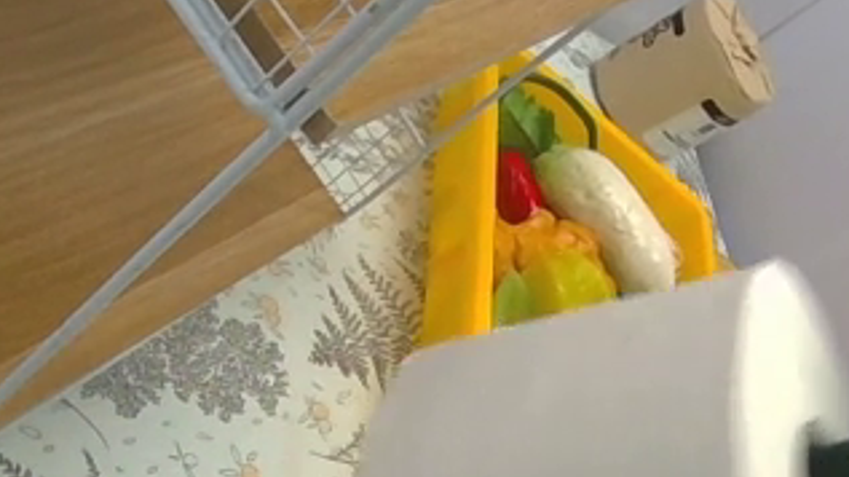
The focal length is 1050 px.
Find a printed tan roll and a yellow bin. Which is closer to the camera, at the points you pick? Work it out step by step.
Printed tan roll: at (684, 81), depth ≈ 86.2 cm
Yellow bin: at (464, 170), depth ≈ 63.3 cm
Compare the depths: 63.3 < 86.2
Closer to the camera: yellow bin
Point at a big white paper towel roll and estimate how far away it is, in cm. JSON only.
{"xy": [558, 464], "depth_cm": 23.1}
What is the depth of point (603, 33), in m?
0.972
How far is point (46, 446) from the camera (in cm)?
41.9
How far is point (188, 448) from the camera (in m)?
0.467
